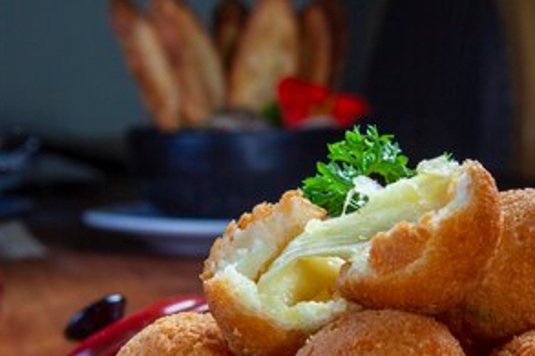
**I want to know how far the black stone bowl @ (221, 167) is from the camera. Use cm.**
112.9

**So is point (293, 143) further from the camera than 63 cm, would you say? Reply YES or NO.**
YES

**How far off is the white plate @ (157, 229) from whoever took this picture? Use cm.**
110.2

